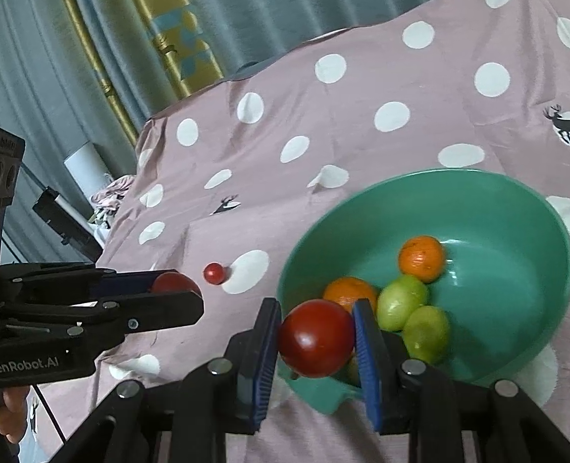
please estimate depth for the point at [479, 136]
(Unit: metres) 0.380 metres.
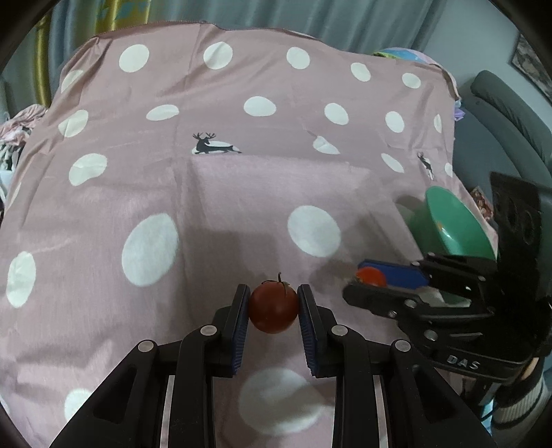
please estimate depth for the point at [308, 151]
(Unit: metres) 0.331 metres.
